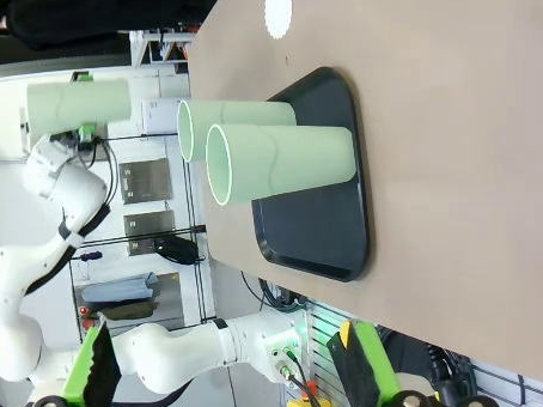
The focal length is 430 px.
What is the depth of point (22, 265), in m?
0.860
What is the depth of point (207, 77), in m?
1.013
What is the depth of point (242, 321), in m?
1.000
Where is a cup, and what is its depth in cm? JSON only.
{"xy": [255, 163], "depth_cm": 42.8}
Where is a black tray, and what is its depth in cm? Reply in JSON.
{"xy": [312, 231], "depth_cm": 60.6}
